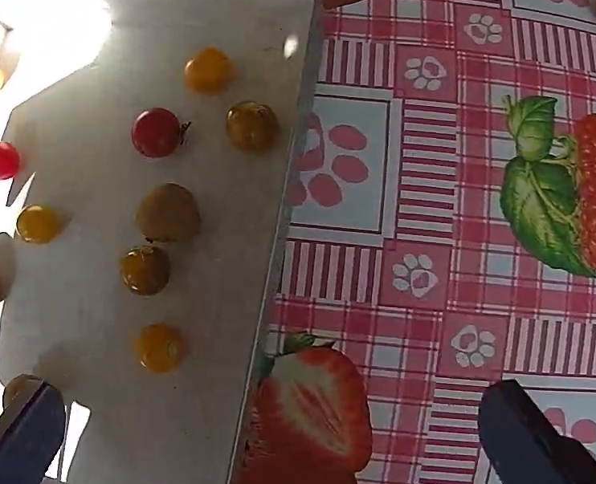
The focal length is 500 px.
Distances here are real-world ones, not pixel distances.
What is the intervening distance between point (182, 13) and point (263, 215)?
0.11 metres

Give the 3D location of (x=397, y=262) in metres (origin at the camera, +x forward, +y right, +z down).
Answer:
(0.210, 0.043, 0.009)

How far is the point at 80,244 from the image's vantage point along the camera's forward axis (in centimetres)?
22.7

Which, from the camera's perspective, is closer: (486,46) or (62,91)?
(486,46)

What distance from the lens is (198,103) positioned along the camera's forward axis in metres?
0.23

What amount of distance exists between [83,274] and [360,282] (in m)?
0.13

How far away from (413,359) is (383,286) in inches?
1.33

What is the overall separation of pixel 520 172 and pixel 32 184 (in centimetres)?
24.4

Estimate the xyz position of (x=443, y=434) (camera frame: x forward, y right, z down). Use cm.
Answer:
(19.8, 6.5, 8.4)

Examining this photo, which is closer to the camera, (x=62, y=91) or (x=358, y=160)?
(x=358, y=160)

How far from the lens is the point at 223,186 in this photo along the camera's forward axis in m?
0.22

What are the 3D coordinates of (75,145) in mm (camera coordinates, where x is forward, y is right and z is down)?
(234, -115, -50)

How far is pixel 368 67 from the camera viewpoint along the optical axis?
222 millimetres

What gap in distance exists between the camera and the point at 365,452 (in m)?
0.20

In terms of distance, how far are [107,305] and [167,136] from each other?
0.09 metres

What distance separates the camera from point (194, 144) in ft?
0.74

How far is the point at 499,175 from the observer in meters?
0.21

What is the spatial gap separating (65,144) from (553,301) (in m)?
0.25

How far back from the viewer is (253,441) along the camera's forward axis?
209mm

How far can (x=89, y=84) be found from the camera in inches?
9.35
